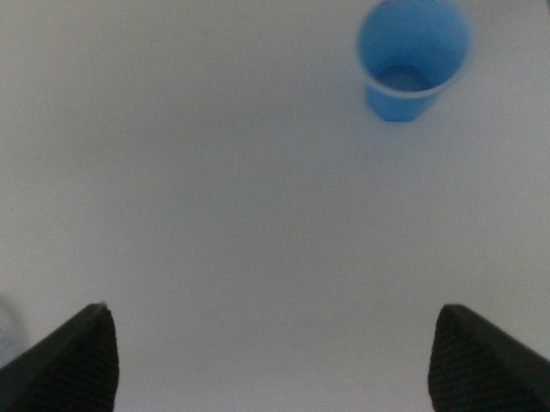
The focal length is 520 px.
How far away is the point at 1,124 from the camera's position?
43.9 centimetres

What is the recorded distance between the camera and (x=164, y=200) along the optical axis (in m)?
0.40

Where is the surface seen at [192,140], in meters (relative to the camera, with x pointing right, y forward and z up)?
(-0.066, 0.412, 0.052)

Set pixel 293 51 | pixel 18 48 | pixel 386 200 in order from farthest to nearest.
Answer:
pixel 18 48, pixel 293 51, pixel 386 200

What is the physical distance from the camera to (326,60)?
414mm

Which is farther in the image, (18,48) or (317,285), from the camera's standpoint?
(18,48)

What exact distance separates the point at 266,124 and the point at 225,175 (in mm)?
51

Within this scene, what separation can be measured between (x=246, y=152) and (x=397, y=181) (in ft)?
0.38

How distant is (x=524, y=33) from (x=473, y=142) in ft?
0.30

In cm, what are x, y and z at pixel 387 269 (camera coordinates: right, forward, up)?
(7.8, 37.0, -4.4)

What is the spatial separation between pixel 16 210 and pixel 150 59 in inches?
6.64

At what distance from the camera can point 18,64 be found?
0.45m

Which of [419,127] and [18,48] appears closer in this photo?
[419,127]

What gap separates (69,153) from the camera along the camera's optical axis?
422 mm

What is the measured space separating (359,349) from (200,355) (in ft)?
0.37

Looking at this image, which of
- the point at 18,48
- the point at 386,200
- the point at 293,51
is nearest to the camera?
the point at 386,200

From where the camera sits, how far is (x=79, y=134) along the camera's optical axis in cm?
42.5

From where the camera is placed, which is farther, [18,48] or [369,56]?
[18,48]

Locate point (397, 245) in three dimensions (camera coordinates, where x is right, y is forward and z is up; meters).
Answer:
(0.086, 0.373, -0.028)

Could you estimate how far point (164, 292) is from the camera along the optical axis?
385mm

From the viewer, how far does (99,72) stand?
437 mm

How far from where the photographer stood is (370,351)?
0.36m

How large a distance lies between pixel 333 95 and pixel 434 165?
0.09 m
